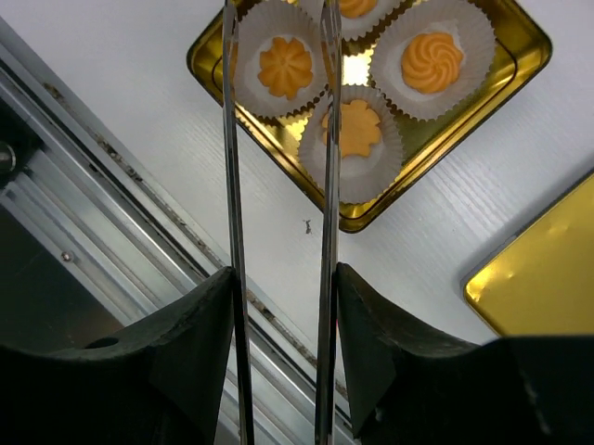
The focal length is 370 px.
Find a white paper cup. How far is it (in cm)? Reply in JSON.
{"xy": [457, 18], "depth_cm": 24.5}
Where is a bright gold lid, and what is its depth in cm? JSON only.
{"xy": [535, 289], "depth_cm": 29.2}
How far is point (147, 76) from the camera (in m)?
0.30
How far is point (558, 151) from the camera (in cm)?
27.1
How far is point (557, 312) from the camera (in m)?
0.29
